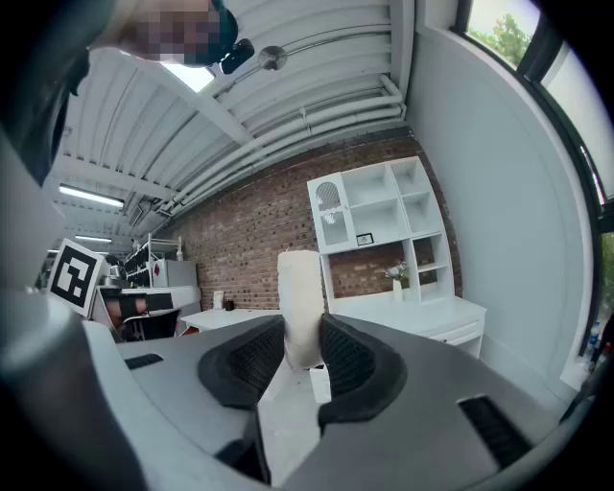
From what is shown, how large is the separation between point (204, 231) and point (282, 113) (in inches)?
79.98

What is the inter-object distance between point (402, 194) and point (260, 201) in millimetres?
1584

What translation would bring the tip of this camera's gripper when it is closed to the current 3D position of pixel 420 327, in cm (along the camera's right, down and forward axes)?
(64.0, 41.8, 49.8)

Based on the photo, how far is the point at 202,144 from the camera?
4.858ft

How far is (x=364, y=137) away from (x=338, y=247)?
137.7 centimetres

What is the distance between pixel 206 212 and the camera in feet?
6.876

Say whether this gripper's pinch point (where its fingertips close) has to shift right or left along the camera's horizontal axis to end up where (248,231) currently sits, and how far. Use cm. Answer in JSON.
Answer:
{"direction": "left", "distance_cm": 71.1}

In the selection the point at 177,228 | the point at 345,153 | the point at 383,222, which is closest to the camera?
the point at 383,222

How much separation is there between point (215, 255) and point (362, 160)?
7.485ft

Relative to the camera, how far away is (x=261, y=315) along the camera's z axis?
4.559 feet

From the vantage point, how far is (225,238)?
1882 mm

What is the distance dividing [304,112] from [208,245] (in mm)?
2159

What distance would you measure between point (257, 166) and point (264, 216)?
2.391 feet

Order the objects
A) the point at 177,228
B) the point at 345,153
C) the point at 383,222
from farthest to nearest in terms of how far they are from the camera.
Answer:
the point at 177,228 → the point at 345,153 → the point at 383,222

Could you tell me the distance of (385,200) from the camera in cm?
103.2

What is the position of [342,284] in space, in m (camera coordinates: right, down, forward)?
(0.351, 0.409, 1.349)

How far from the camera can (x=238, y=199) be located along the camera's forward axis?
1.881 m

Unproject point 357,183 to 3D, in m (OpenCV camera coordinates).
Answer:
(0.498, -0.566, 1.300)

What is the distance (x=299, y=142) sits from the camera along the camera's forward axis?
4.825 ft

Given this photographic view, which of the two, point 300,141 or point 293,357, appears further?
point 300,141

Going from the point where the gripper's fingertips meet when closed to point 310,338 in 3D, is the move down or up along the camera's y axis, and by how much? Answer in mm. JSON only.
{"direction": "down", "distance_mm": 22}

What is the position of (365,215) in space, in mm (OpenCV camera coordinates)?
(548, -249, 1272)

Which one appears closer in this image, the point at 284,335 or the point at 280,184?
the point at 284,335

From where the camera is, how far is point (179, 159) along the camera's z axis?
1562 mm

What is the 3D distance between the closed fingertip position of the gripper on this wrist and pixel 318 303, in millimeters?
17

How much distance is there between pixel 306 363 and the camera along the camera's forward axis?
10.0 cm

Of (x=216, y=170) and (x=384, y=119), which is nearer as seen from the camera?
(x=384, y=119)
